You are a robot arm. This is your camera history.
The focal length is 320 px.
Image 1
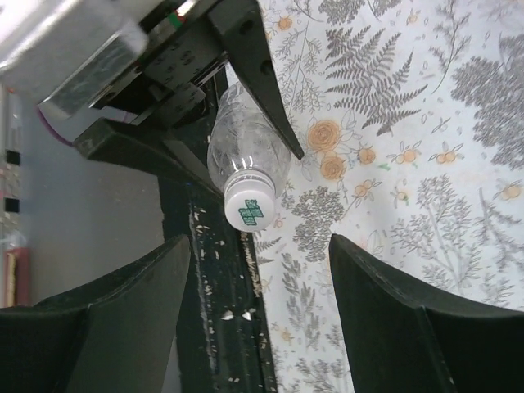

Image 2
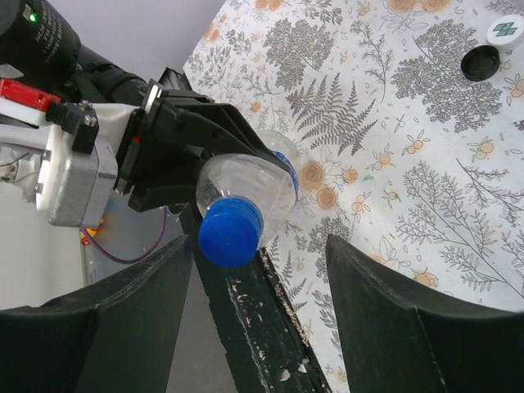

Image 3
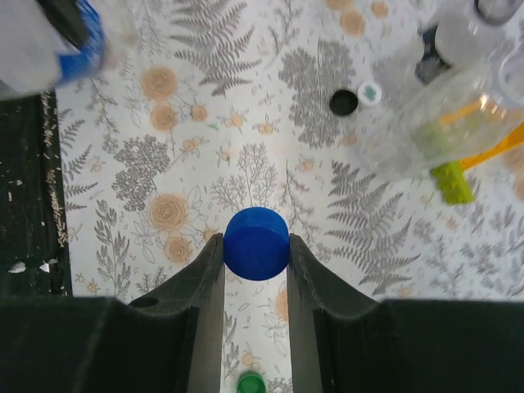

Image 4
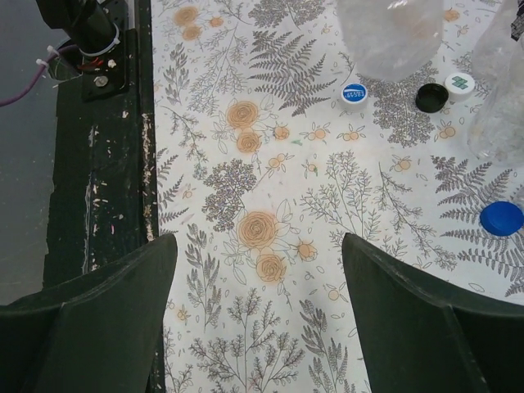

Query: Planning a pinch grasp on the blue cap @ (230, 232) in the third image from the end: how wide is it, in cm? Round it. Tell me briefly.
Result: Close to 3cm.
